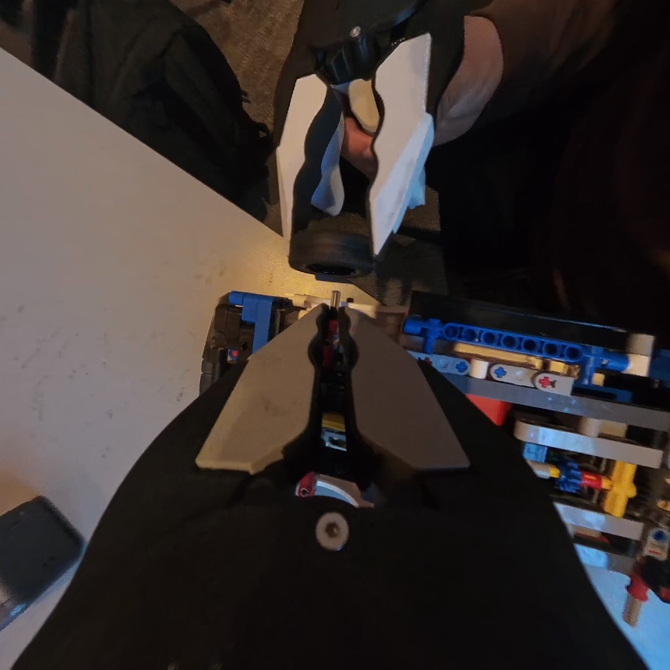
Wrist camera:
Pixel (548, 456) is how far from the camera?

Roughly 12.9 cm from the viewpoint.

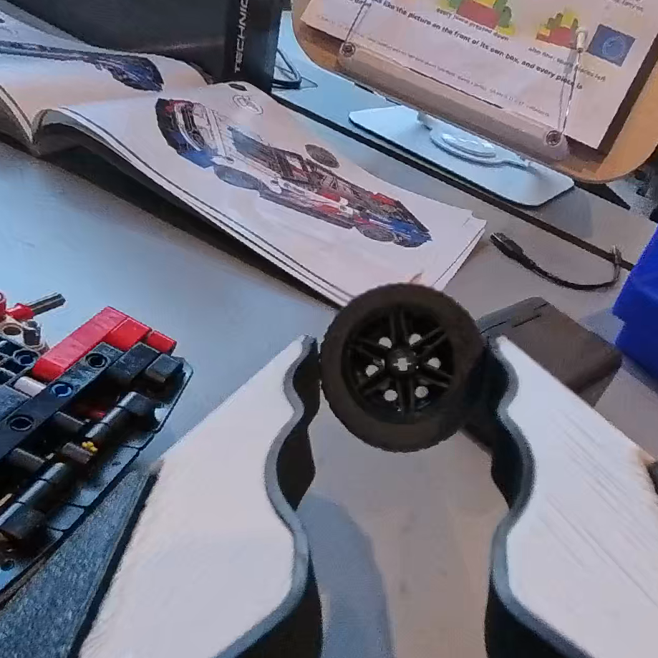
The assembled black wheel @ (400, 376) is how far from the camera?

Roughly 14.3 cm from the viewpoint.

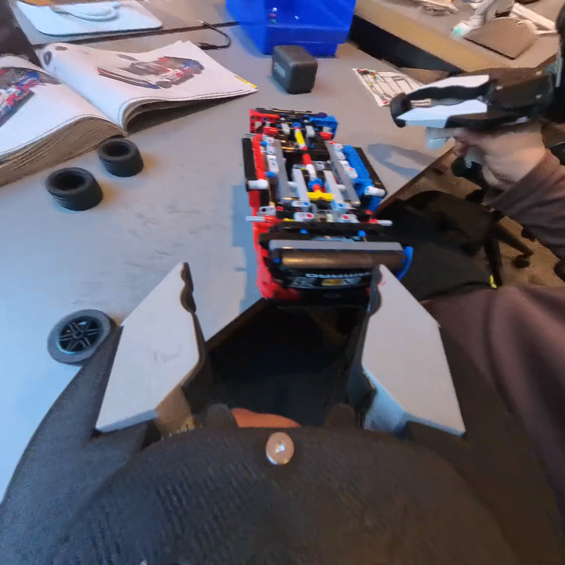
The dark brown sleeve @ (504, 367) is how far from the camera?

Roughly 19.7 cm from the viewpoint.

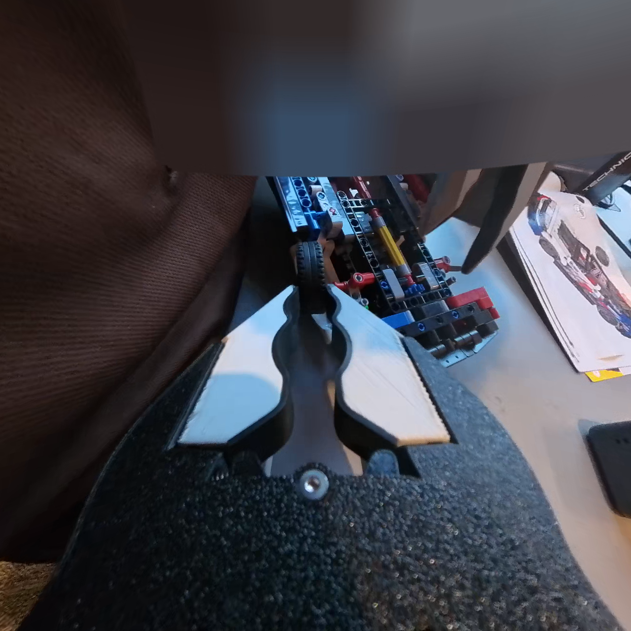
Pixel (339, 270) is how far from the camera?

Roughly 18.3 cm from the viewpoint.

